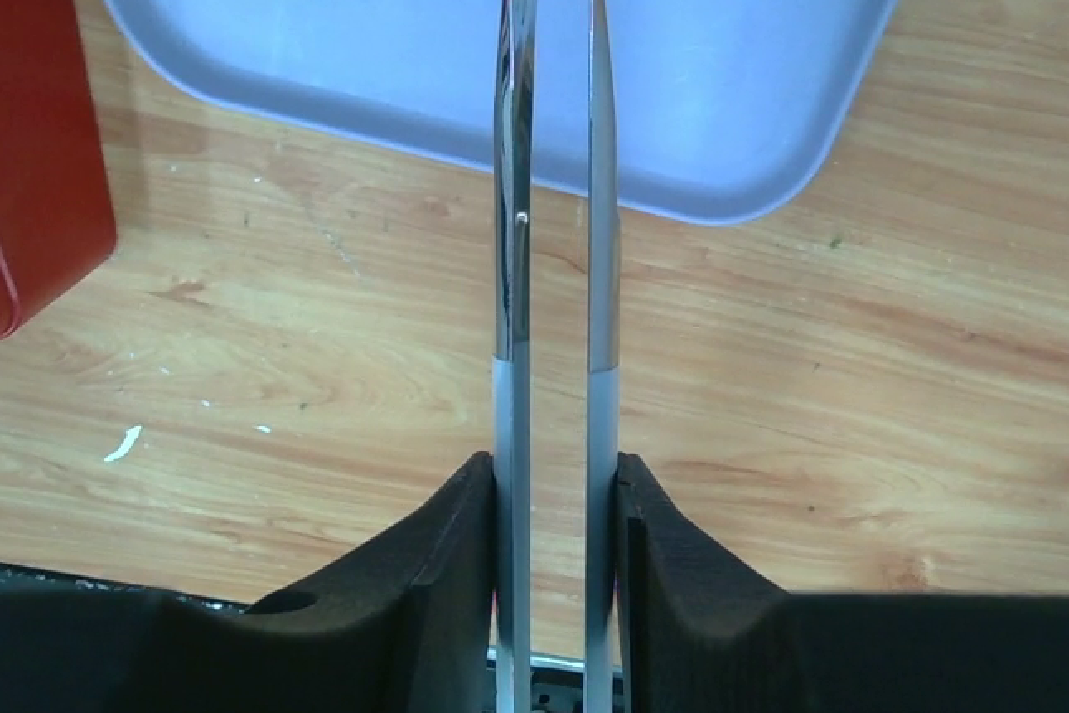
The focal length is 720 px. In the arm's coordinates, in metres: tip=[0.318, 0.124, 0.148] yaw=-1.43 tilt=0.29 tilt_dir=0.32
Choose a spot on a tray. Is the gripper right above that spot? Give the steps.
Tray: pixel (342, 57)
Spot straight below the gripper: (590, 233)
Gap right in the picture ≈ -0.077 m
Gap up in the picture ≈ 0.060 m
Picture right, in the arm's axes = (cos(yaw), sin(yaw)) = (cos(-1.43), sin(-1.43)) = (0.140, -0.990)
Picture up, in the arm's axes = (-sin(yaw), cos(yaw)) = (0.990, 0.140)
Move = gap right × picture right + gap up × picture up = -0.077 × (0.140, -0.990) + 0.060 × (0.990, 0.140) = (0.049, 0.085) m
Goal = tip + move = (0.318, 0.124) + (0.049, 0.085) = (0.367, 0.209) m
Length of the move = √(0.049² + 0.085²) = 0.098 m
Lined up (within 0.02 m)? 0.098 ≥ 0.02, so no
